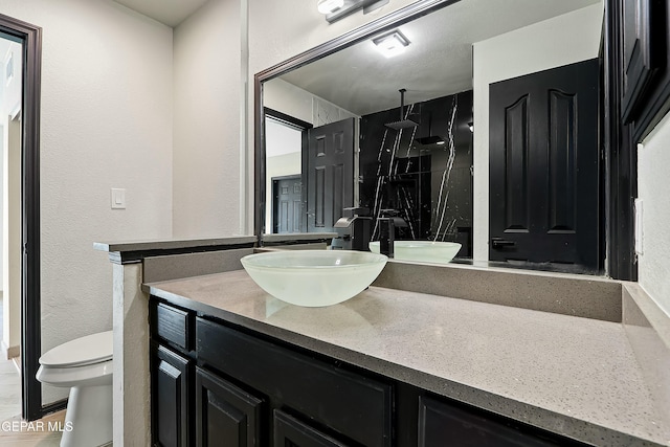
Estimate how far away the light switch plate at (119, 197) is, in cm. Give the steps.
Edges: (118, 188), (118, 209)
Actual size ≈ 13.5 cm
Size in pixels = 209 − 188 = 21 px
Focal length ≈ 330 px
Distance from the camera = focal length × actual size / size in pixels = 330 × 13.5 / 21 = 212.1 cm
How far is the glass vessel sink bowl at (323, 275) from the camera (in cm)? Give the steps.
Edges: (241, 263), (387, 263)
Actual size ≈ 36.7 cm
Size in pixels = 387 − 241 = 146 px
Distance from the camera = focal length × actual size / size in pixels = 330 × 36.7 / 146 = 83.0 cm
